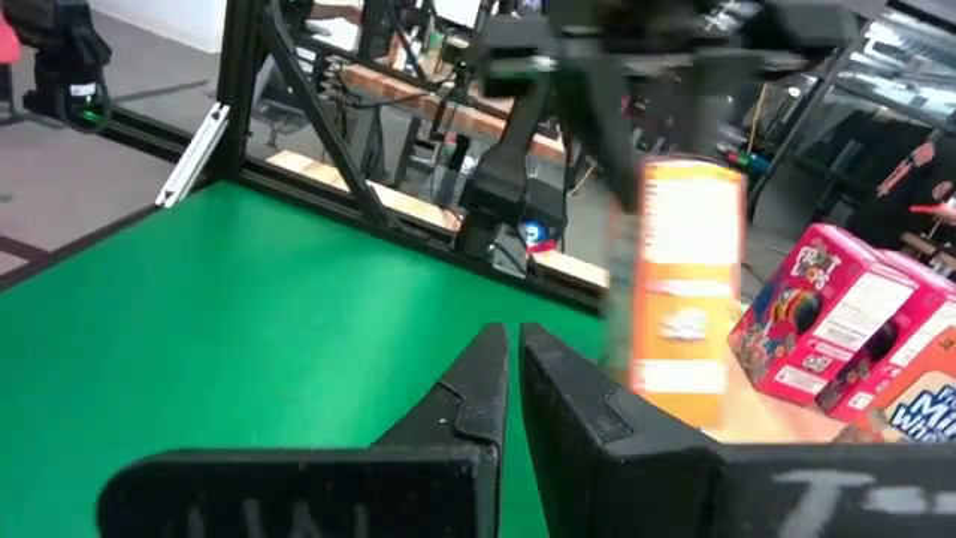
### What's the end-to-end length of the box located at (x=834, y=292)? (Unit: meters) Reply in plain English.
Somewhere around 0.13 m.

### Estimate depth: the box located at (x=834, y=292). (Unit: meters) Reply in plain English.
It's about 0.34 m away.

